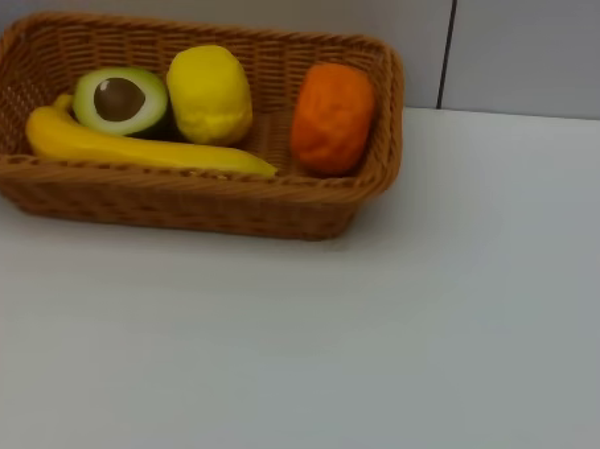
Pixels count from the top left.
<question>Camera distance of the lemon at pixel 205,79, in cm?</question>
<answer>55.2</answer>
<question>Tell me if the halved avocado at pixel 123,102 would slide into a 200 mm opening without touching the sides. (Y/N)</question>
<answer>Y</answer>
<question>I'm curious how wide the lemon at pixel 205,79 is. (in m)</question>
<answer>0.054</answer>
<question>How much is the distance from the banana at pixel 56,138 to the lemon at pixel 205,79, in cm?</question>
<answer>10.8</answer>
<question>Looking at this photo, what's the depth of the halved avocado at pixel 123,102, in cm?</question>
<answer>55.9</answer>
